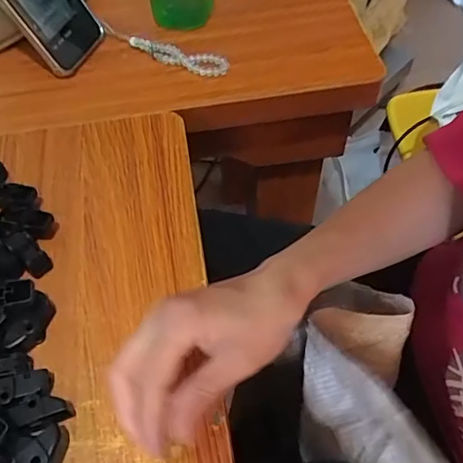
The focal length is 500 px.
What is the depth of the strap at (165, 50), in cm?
51.7
